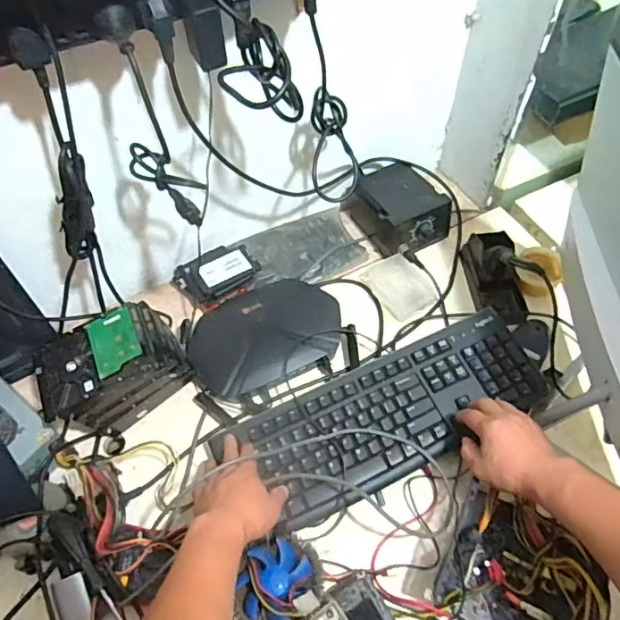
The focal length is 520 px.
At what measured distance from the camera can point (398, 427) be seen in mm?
670

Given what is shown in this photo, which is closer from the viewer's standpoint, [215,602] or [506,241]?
[215,602]

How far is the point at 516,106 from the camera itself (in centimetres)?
74.9

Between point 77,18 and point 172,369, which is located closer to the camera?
point 77,18

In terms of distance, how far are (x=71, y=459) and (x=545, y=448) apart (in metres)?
0.557

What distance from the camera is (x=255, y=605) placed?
1.830 feet

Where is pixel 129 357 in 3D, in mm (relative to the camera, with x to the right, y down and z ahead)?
(-216, 57, 619)

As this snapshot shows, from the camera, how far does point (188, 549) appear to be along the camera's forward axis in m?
0.450

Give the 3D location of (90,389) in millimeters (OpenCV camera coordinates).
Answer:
(-259, 95, 614)

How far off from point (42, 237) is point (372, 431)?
1.653 feet

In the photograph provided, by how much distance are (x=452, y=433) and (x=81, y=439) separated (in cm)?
50.0

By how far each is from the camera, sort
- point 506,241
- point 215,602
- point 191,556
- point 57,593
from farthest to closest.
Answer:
1. point 506,241
2. point 57,593
3. point 191,556
4. point 215,602

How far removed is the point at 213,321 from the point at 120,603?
1.257ft

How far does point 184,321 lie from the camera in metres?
0.771

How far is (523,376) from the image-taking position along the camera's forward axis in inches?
27.56

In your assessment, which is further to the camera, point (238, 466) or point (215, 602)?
point (238, 466)

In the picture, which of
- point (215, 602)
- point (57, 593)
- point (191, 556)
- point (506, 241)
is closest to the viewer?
point (215, 602)

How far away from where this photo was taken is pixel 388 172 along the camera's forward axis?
2.831ft

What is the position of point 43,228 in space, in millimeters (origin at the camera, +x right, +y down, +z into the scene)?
(-350, -107, 682)

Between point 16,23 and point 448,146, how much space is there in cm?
68.9

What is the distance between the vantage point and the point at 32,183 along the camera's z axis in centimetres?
62.8

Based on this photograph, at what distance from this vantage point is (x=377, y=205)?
2.736 ft

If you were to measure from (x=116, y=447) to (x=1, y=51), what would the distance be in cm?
51.5
